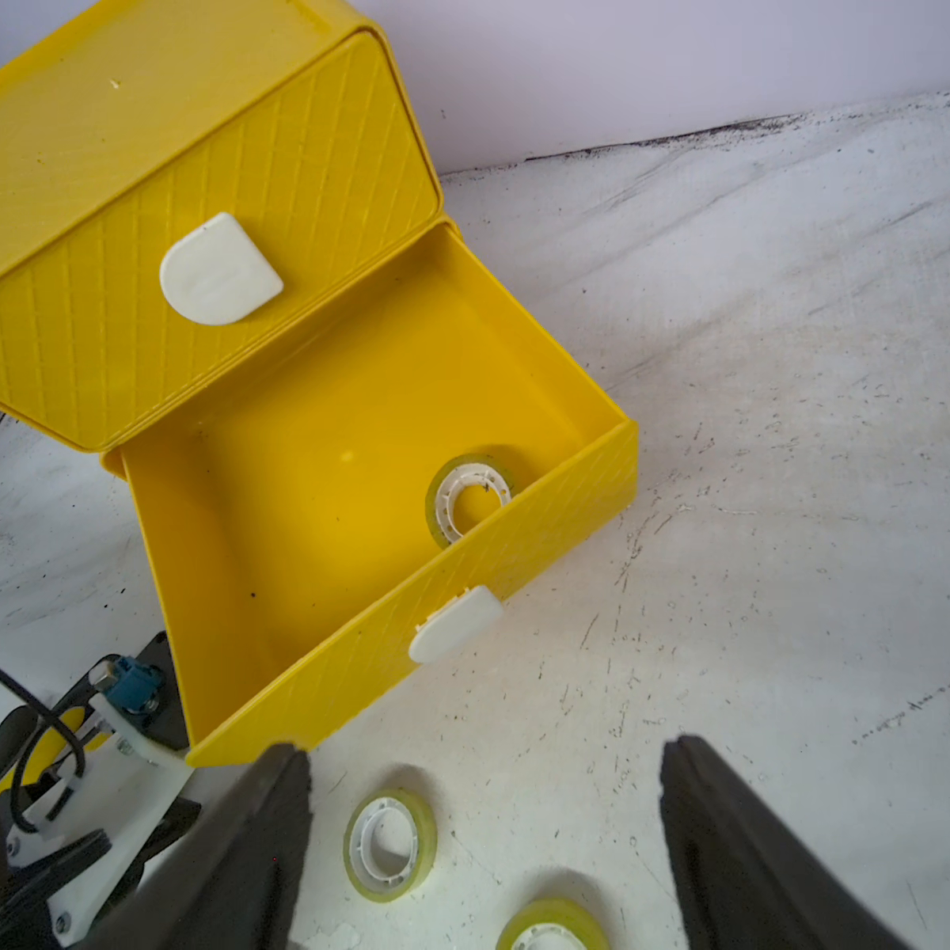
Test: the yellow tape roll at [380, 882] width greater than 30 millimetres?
Yes.
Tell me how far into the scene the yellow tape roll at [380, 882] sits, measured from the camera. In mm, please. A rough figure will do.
253
